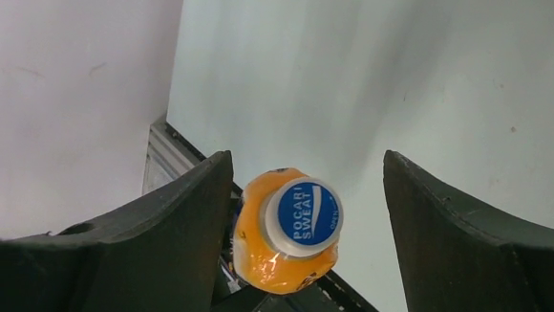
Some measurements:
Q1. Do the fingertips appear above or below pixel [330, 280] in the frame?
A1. above

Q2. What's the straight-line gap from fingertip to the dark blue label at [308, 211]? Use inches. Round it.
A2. 1 inch

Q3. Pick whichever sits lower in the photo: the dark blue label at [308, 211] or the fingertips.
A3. the dark blue label at [308, 211]

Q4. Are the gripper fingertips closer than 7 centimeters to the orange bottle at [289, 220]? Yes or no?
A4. yes

